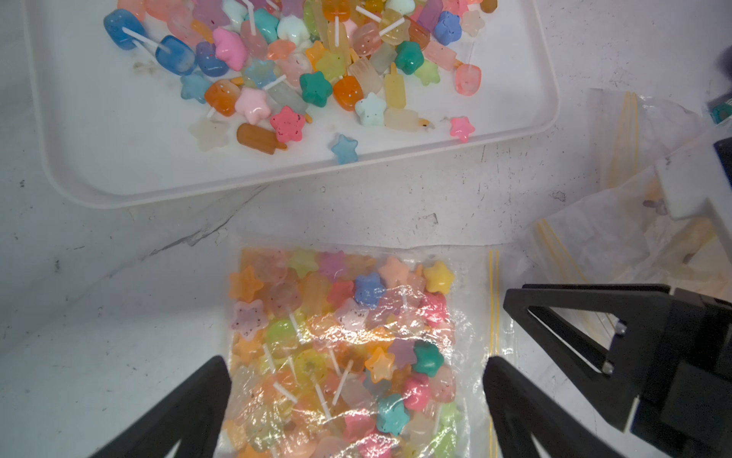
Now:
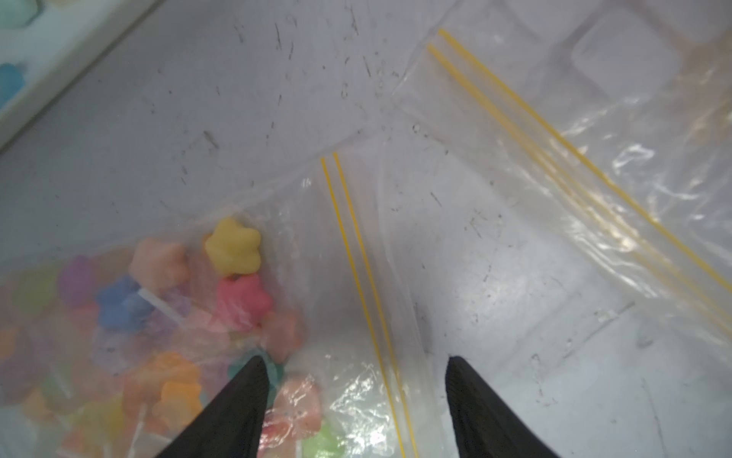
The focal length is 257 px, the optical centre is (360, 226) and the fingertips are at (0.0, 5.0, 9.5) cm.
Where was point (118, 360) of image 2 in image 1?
[362, 322]
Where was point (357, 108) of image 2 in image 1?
[503, 233]
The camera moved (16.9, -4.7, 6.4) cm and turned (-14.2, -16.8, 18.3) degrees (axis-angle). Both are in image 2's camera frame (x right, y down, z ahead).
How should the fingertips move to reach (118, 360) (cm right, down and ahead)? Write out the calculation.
Match in image 1: (362, 322)
Lens distortion: small
Without the rotation = (362, 322) rotated by (14.2, 16.8, -18.3) degrees = (457, 241)
Shift in x = 457 − 118 = 339 px
Pixels from centre = 457 − 360 = 97 px
Depth = (focal length × move right − pixels from centre × move ahead) ÷ shift = (257 × 16.9 − 97 × 6.4) ÷ 339 = (4343.3 − 620.8) ÷ 339 = 3722.5 ÷ 339 = 11.0 cm
Right of the camera ≈ -10.4 cm
Down from the camera ≈ 5.4 cm
From the fingertips = (right, down, depth) − fingertips = (-10.4, 5.4, 11.0) − (0.0, 5.0, 9.5) = (-10.4, 0.4, 1.5) cm
Between the fingers? no
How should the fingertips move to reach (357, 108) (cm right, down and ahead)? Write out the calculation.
Match in image 1: (503, 233)
Lens distortion: small
Without the rotation = (503, 233) rotated by (14.2, 16.8, -18.3) degrees = (618, 87)
Shift in x = 618 − 357 = 261 px
Pixels from centre = 618 − 360 = 258 px
Depth = (focal length × move right − pixels from centre × move ahead) ÷ shift = (257 × 16.9 − 258 × 6.4) ÷ 261 = (4343.3 − 1651.2) ÷ 261 = 2692.1 ÷ 261 = 10.3 cm
Right of the camera ≈ -0.1 cm
Down from the camera ≈ -4.4 cm
From the fingertips = (right, down, depth) − fingertips = (-0.1, -4.4, 10.3) − (0.0, 5.0, 9.5) = (-0.1, -9.4, 0.8) cm
Between the fingers? no
